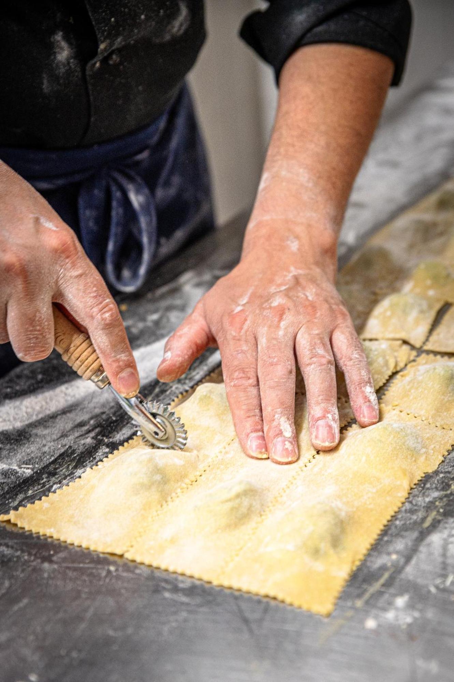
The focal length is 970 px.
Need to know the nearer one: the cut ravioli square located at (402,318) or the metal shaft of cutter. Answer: The metal shaft of cutter.
